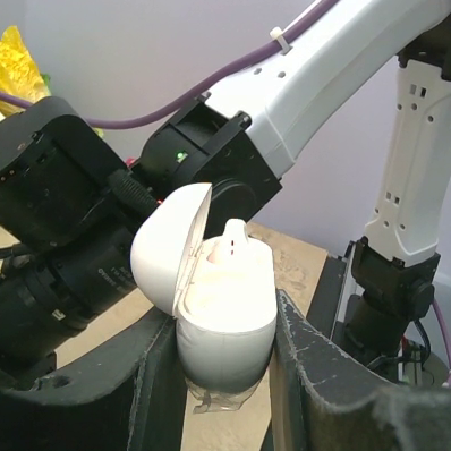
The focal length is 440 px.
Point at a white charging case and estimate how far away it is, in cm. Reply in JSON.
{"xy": [218, 292], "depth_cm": 10.7}
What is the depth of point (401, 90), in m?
0.382
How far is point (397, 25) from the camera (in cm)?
28.8
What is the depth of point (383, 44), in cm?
29.1
